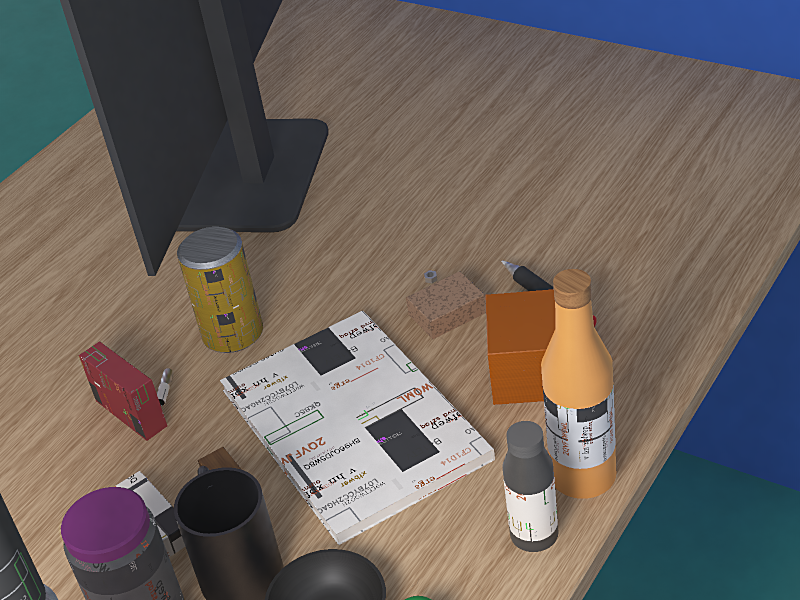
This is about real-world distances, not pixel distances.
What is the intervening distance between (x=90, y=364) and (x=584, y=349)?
1.662 ft

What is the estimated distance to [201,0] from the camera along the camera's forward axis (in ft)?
4.888

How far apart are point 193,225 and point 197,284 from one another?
23.6 centimetres

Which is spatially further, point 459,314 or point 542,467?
point 459,314

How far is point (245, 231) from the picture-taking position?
5.216 ft

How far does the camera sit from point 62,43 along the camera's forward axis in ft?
11.550

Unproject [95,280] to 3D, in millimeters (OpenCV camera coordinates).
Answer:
(-344, -22, 1560)

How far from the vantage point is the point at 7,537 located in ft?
2.659

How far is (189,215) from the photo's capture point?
161.5cm

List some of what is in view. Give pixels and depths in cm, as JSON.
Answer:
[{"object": "bottle", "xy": [578, 393], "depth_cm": 114.7}]

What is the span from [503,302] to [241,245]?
10.55 inches

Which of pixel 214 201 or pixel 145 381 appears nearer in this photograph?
pixel 145 381

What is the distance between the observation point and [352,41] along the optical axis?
1.888 meters

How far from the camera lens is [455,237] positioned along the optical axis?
153.8 centimetres

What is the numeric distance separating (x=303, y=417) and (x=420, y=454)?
0.128 m

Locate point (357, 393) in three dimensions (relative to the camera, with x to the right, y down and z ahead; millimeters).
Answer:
(-41, 91, 1349)

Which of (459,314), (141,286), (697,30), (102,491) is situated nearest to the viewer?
(102,491)

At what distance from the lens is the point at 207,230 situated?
4.594 ft
